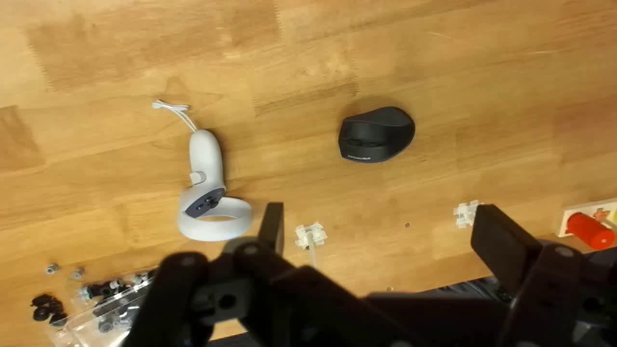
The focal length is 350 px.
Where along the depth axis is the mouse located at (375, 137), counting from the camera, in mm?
444 mm
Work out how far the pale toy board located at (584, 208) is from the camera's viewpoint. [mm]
581 mm
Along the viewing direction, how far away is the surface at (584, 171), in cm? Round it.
55 cm
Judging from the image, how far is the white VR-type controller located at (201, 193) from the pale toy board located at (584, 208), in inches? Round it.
24 in
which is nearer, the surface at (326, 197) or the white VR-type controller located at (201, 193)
the white VR-type controller located at (201, 193)
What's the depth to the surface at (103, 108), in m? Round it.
0.42 m
